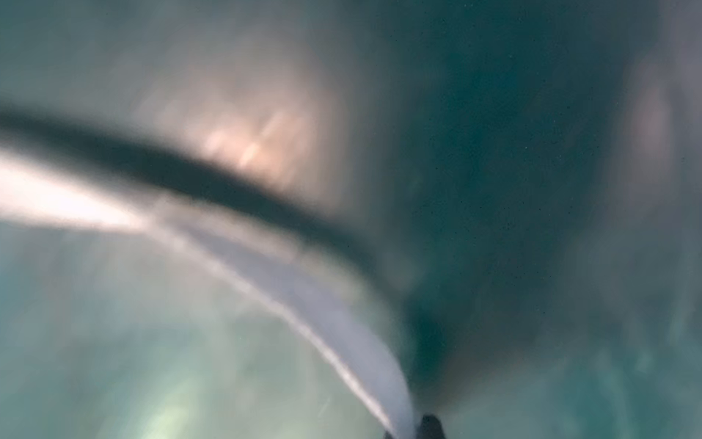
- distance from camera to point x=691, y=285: 0.07 m
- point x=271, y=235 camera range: 0.08 m
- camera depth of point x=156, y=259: 0.08 m
